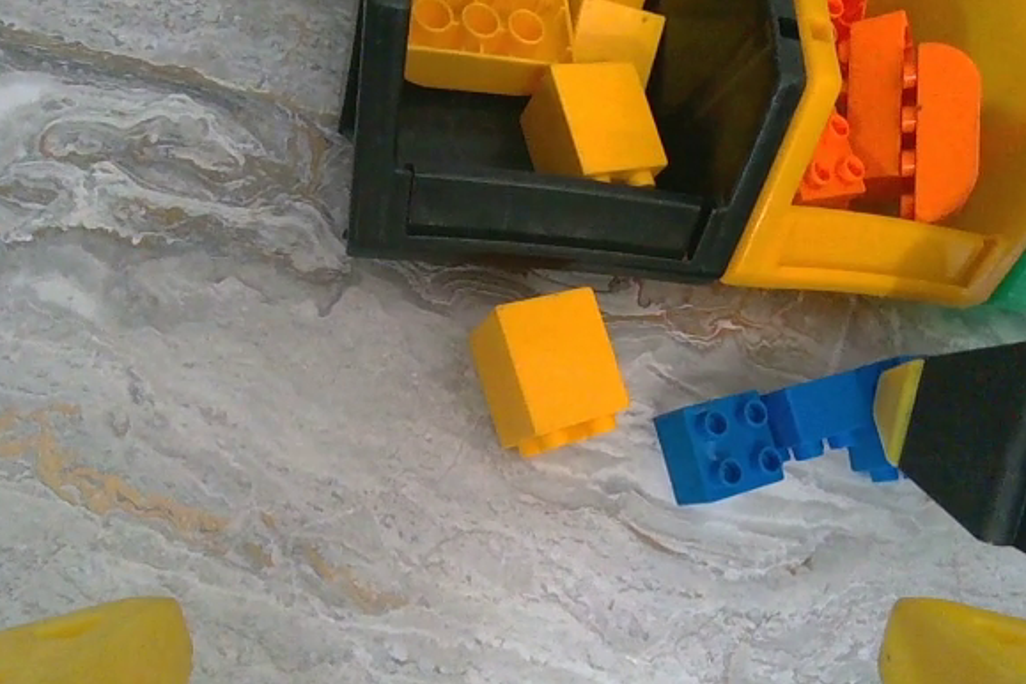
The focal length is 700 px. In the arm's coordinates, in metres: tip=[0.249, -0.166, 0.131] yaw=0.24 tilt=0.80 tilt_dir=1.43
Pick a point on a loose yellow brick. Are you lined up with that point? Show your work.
Loose yellow brick: pixel (548, 371)
Where the gripper would land if lowered straight down: (389, 607)
Gap right in the picture ≈ 0.035 m
Gap up in the picture ≈ 0.064 m
Picture right, in the arm's axes = (cos(yaw), sin(yaw)) = (cos(0.24), sin(0.24)) = (0.971, 0.238)
Picture up, in the arm's axes = (-sin(yaw), cos(yaw)) = (-0.238, 0.971)
Move = gap right · picture right + gap up · picture up = 0.035 · (0.971, 0.238) + 0.064 · (-0.238, 0.971) = (0.019, 0.070) m
Goal = tip + move = (0.249, -0.166) + (0.019, 0.070) = (0.268, -0.096) m
Distance to move = √(0.019² + 0.070²) = 0.073 m
Lined up (within 0.02 m)? 0.073 ≥ 0.02, so no
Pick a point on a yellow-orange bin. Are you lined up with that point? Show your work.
Yellow-orange bin: pixel (855, 261)
Where the gripper would land if lowered straight down: (389, 607)
Gap right in the picture ≈ 0.147 m
Gap up in the picture ≈ 0.113 m
Picture right, in the arm's axes = (cos(yaw), sin(yaw)) = (cos(0.24), sin(0.24)) = (0.971, 0.238)
Picture up, in the arm's axes = (-sin(yaw), cos(yaw)) = (-0.238, 0.971)
Move = gap right · picture right + gap up · picture up = 0.147 · (0.971, 0.238) + 0.113 · (-0.238, 0.971) = (0.116, 0.145) m
Goal = tip + move = (0.249, -0.166) + (0.116, 0.145) = (0.365, -0.021) m
Distance to move = √(0.116² + 0.145²) = 0.186 m
Lined up (within 0.02 m)? 0.186 ≥ 0.02, so no
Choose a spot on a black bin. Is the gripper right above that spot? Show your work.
Black bin: pixel (534, 217)
Where the gripper would land if lowered straight down: (389, 607)
Gap right in the picture ≈ 0.028 m
Gap up in the picture ≈ 0.107 m
Picture right, in the arm's axes = (cos(yaw), sin(yaw)) = (cos(0.24), sin(0.24)) = (0.971, 0.238)
Picture up, in the arm's axes = (-sin(yaw), cos(yaw)) = (-0.238, 0.971)
Move = gap right · picture right + gap up · picture up = 0.028 · (0.971, 0.238) + 0.107 · (-0.238, 0.971) = (0.002, 0.111) m
Goal = tip + move = (0.249, -0.166) + (0.002, 0.111) = (0.251, -0.055) m
Distance to move = √(0.002² + 0.111²) = 0.111 m
Lined up (within 0.02 m)? 0.111 ≥ 0.02, so no
